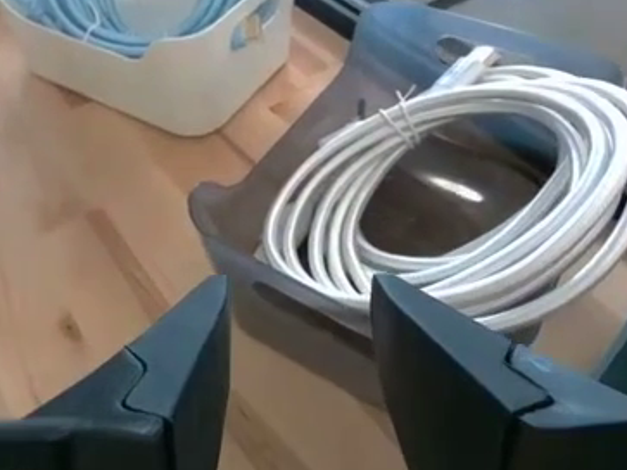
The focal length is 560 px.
Prompt: Figure out whether the spot at (x=410, y=419) or the spot at (x=35, y=336) is nearer the camera. Answer in a sentence.
Response: Comparing the spot at (x=35, y=336) with the spot at (x=410, y=419), the nearer to the camera is the spot at (x=410, y=419).

Prompt: What's the distance to the spot at (x=346, y=313) from the camera position? Answer in a sentence.
Response: The spot at (x=346, y=313) appears at a camera distance of 8.0 inches.

Prompt: Depth ordering question: the spot at (x=263, y=114) in front of the spot at (x=425, y=223) relative to the camera? Yes or no?
Response: No.

Prompt: Where along the depth axis is the spot at (x=261, y=256), counting from the camera? Answer in a sentence.
Response: Seen from the camera, the spot at (x=261, y=256) lies at a depth of 10.0 inches.

Prompt: is the spot at (x=458, y=448) closer than 2 inches to the camera
Yes or no?
Response: No.

